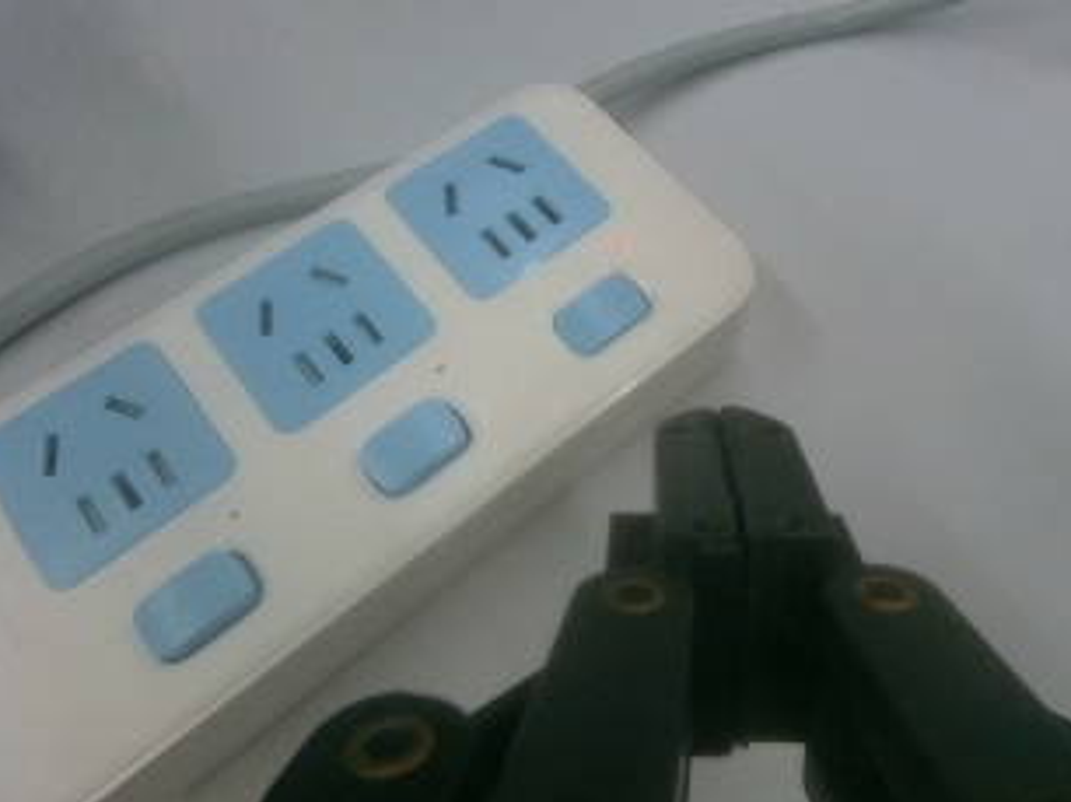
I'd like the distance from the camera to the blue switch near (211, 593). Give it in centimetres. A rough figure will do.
Close to 12 centimetres.
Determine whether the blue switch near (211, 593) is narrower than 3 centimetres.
yep
